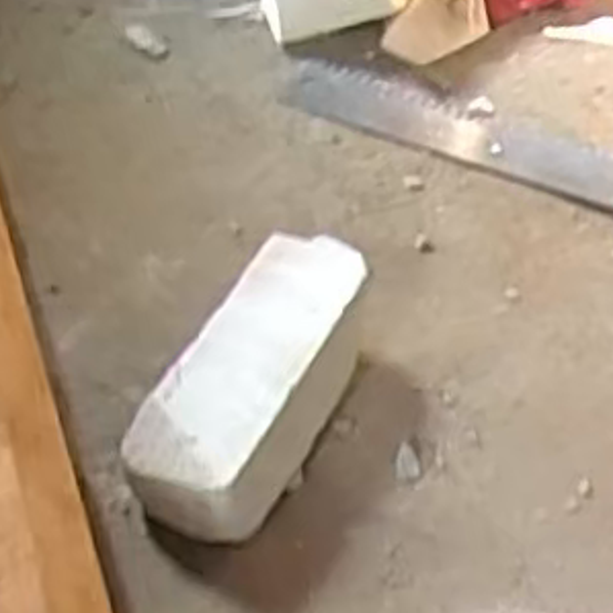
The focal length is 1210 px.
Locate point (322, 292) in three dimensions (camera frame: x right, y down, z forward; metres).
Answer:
(0.010, -0.009, 0.714)

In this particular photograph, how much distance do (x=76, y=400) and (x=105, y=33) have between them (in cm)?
42.5

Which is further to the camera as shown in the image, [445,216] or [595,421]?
[445,216]

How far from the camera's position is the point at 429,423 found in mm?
728

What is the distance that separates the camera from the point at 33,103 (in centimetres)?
95.8

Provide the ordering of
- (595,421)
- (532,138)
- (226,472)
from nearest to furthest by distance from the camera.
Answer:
1. (226,472)
2. (595,421)
3. (532,138)

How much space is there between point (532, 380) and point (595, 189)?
205 millimetres

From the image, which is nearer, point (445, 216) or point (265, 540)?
point (265, 540)

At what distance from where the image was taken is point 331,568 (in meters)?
0.646

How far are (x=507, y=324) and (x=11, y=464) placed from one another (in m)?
0.363

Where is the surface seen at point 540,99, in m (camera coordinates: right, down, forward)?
(0.196, -0.174, 0.995)

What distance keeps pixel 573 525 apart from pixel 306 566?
0.157m

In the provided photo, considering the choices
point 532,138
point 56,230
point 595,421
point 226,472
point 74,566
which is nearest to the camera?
point 74,566

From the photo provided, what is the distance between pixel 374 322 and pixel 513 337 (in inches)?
3.71

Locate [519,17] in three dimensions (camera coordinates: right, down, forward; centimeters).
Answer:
(19.3, -26.2, 107.3)

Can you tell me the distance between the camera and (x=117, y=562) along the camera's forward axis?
2.083 ft

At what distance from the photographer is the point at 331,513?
67.1cm

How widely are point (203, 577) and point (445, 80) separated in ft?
1.709

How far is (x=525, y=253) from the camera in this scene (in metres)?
0.851

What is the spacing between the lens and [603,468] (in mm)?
717

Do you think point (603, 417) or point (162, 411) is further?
point (603, 417)

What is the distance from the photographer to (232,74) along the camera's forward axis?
0.997 metres

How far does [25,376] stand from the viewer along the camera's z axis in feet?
2.093
